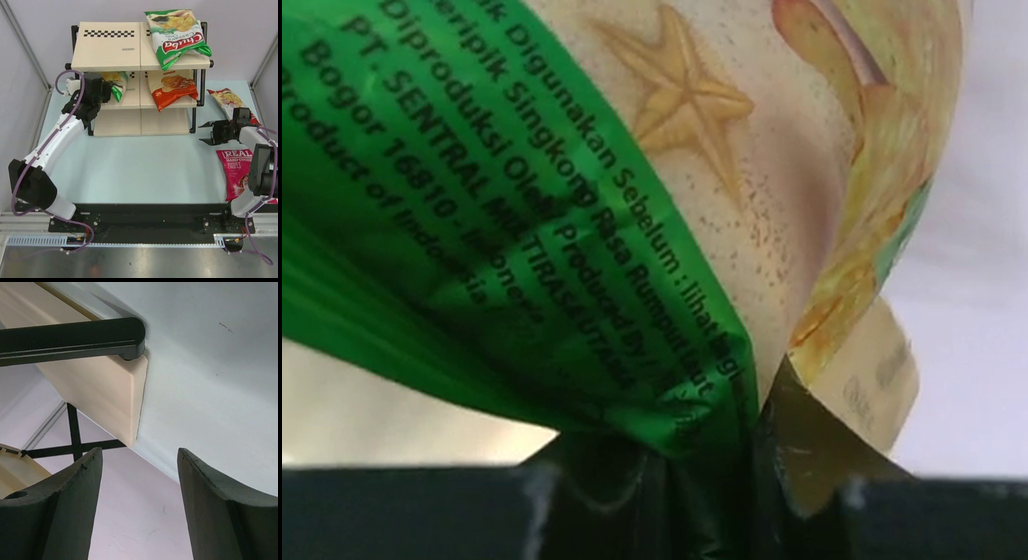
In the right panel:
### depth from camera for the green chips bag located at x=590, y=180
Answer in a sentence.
Measured from the camera, the green chips bag located at x=590, y=180 is 0.073 m away.

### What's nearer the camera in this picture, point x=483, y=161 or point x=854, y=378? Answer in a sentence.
In this photo, of point x=483, y=161 and point x=854, y=378, the one closer to the camera is point x=483, y=161.

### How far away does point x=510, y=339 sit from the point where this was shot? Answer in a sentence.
Point x=510, y=339 is at a depth of 0.078 m.

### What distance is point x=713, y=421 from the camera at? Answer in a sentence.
Point x=713, y=421 has a depth from the camera of 0.086 m.

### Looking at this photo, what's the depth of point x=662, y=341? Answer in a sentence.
Point x=662, y=341 is at a depth of 0.081 m.

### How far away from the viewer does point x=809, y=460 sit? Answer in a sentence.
The depth of point x=809, y=460 is 0.080 m.

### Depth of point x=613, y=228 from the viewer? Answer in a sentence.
As far as I can tell, point x=613, y=228 is 0.075 m from the camera.

